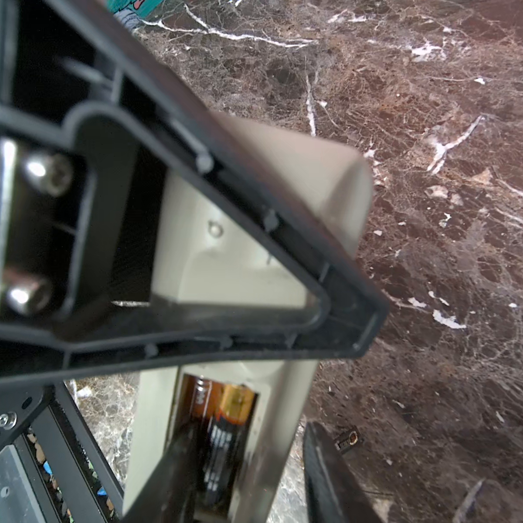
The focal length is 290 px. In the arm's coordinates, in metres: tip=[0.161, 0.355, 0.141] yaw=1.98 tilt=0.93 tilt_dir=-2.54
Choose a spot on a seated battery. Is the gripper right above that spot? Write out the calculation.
Seated battery: pixel (230, 408)
Going straight down, the gripper lands at: (246, 438)
Offset right in the image ≈ 0.000 m
Offset up in the image ≈ 0.009 m
Image right, in the arm's axes = (cos(yaw), sin(yaw)) = (cos(1.98), sin(1.98)) = (-0.398, 0.917)
Image up, in the arm's axes = (-sin(yaw), cos(yaw)) = (-0.917, -0.398)
Move = offset right * image right + offset up * image up = 0.000 * (-0.398, 0.917) + 0.009 * (-0.917, -0.398) = (-0.008, -0.004) m
Goal = tip + move = (0.161, 0.355) + (-0.008, -0.004) = (0.153, 0.351) m
Length of the move = sqrt((-0.008)^2 + (-0.004)^2) = 0.009 m
Lined up (within 0.02 m)? 0.009 < 0.02, so yes
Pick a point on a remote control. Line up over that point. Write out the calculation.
Remote control: pixel (324, 190)
Going straight down, the gripper lands at: (246, 438)
Offset right in the image ≈ 0.030 m
Offset up in the image ≈ 0.046 m
Image right, in the arm's axes = (cos(yaw), sin(yaw)) = (cos(1.98), sin(1.98)) = (-0.398, 0.917)
Image up, in the arm's axes = (-sin(yaw), cos(yaw)) = (-0.917, -0.398)
Move = offset right * image right + offset up * image up = 0.030 * (-0.398, 0.917) + 0.046 * (-0.917, -0.398) = (-0.054, 0.009) m
Goal = tip + move = (0.161, 0.355) + (-0.054, 0.009) = (0.107, 0.364) m
Length of the move = sqrt((-0.054)^2 + 0.009^2) = 0.055 m
Lined up to begin with (within 0.02 m)? 0.055 >= 0.02, so no
